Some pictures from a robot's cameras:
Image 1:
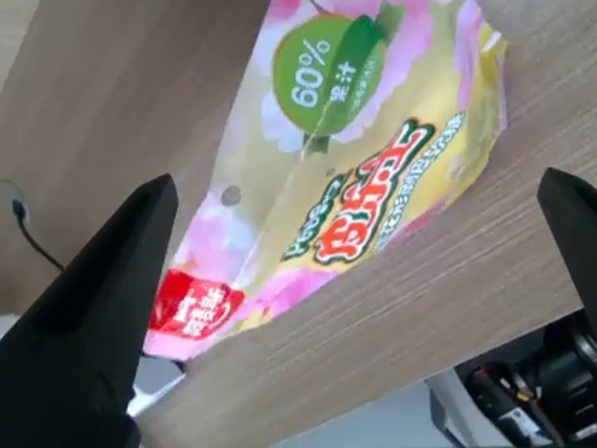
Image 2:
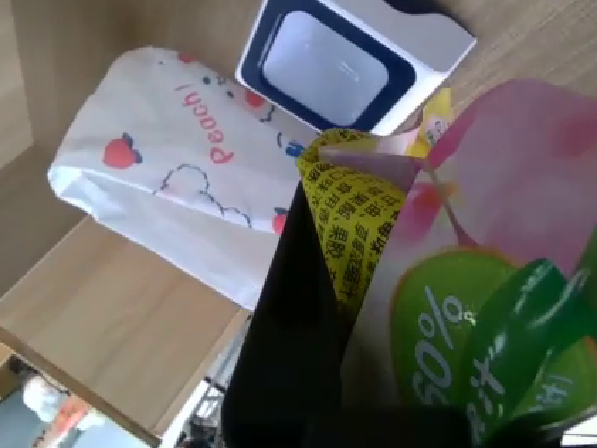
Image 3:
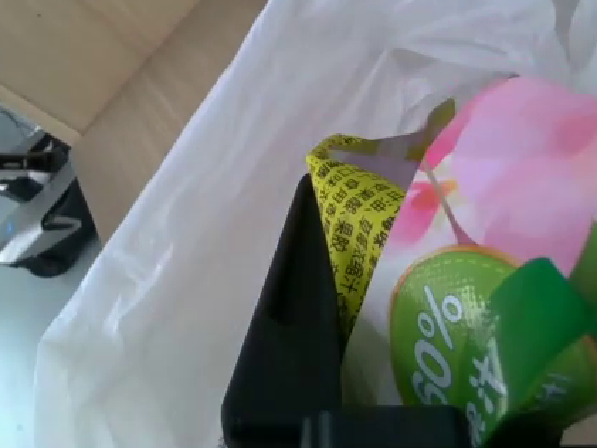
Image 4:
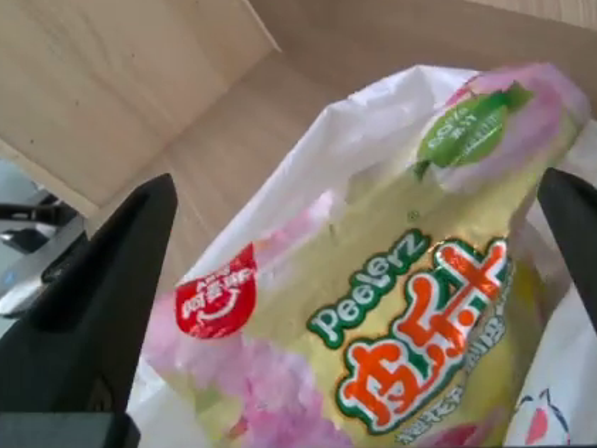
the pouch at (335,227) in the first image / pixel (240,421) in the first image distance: 36.3 cm
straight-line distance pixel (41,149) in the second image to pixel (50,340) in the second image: 30.6 cm
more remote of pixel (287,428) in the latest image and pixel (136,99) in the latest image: Pixel (136,99) in the latest image
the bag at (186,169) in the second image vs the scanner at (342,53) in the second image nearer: The scanner
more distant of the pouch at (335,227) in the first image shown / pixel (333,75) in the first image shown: The pouch at (335,227) in the first image shown
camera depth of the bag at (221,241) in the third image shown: 25.0 cm
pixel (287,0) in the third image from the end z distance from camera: 24.7 cm
